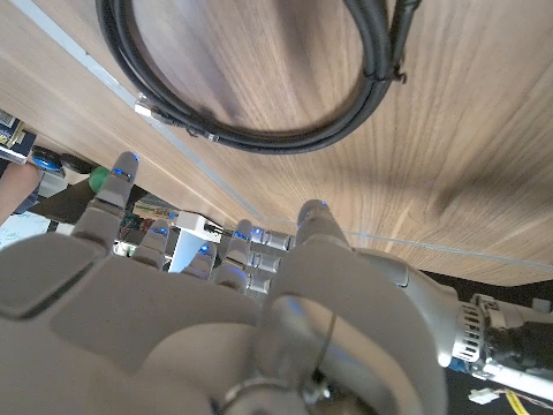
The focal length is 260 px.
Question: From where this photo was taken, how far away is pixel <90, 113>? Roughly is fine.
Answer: 28 centimeters

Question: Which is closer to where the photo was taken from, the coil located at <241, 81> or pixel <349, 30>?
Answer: Pixel <349, 30>

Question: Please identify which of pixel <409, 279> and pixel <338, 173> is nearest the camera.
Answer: Pixel <409, 279>

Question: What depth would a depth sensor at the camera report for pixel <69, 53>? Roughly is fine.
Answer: 19 centimeters

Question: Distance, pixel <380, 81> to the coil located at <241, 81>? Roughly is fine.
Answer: 9 centimeters

